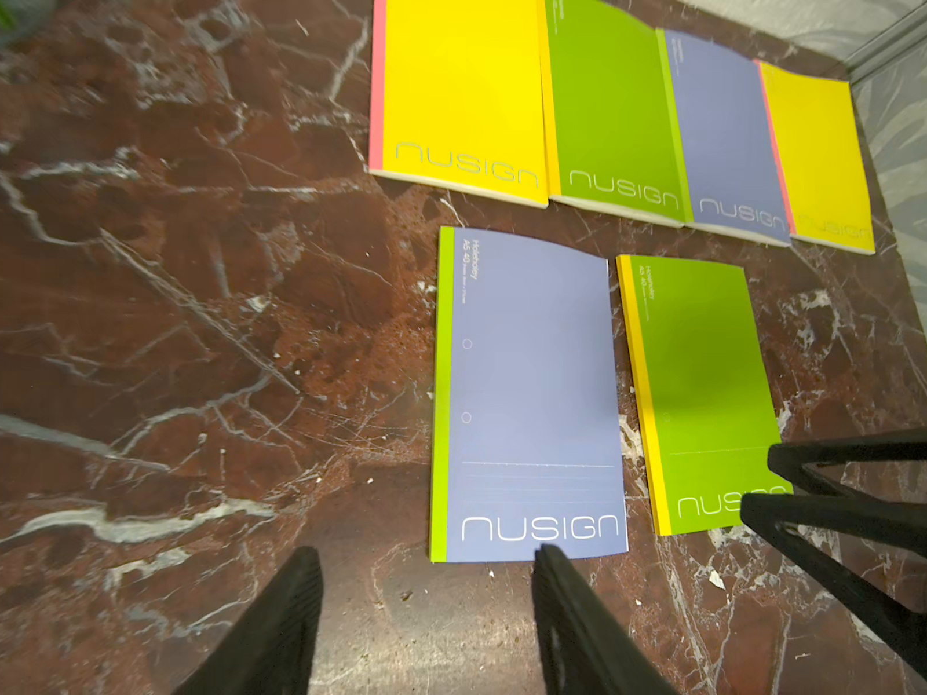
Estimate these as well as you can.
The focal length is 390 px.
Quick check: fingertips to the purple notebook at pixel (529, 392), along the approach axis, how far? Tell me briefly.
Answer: Approx. 17.6 centimetres.
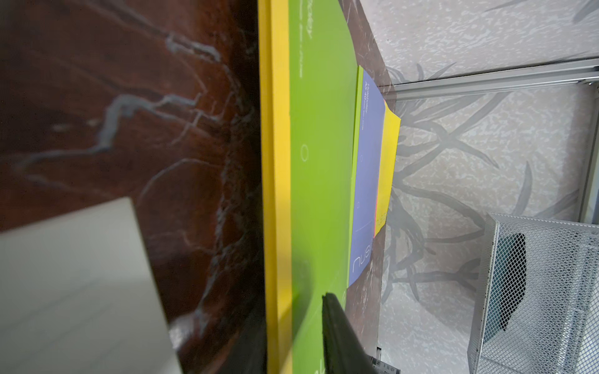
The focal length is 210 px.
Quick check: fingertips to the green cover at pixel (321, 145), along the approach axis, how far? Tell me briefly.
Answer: Approx. 5.0 centimetres.
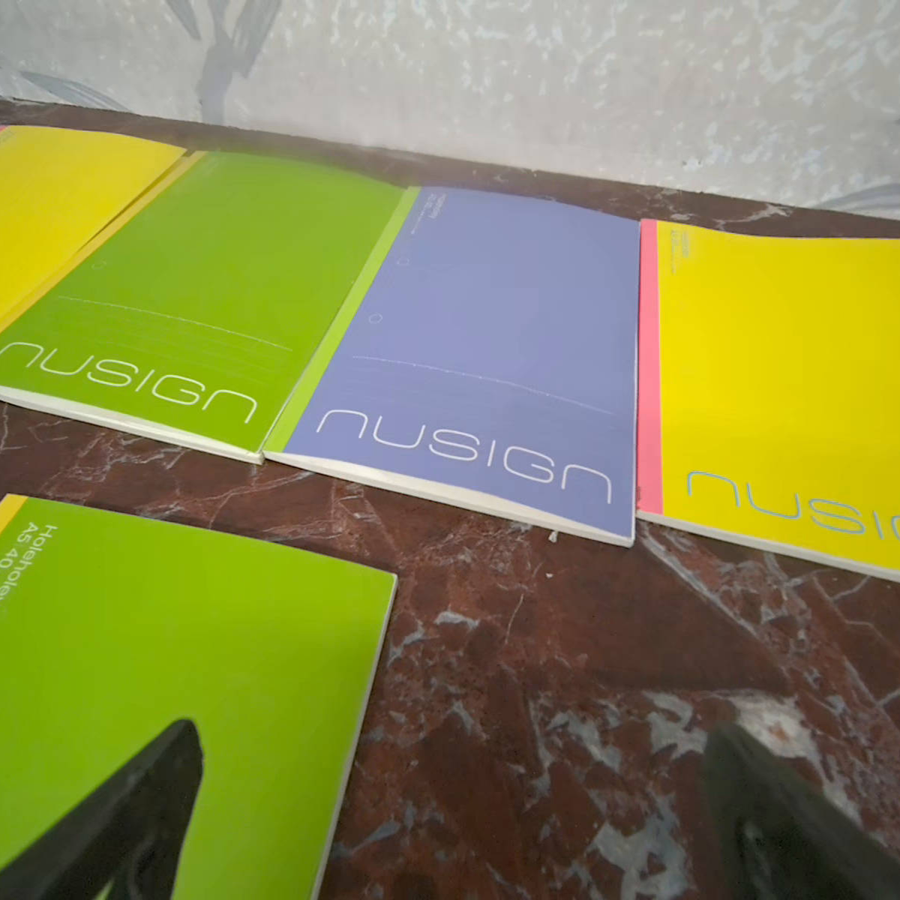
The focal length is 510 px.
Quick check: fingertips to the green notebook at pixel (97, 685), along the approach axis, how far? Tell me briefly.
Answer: Approx. 4.4 centimetres.
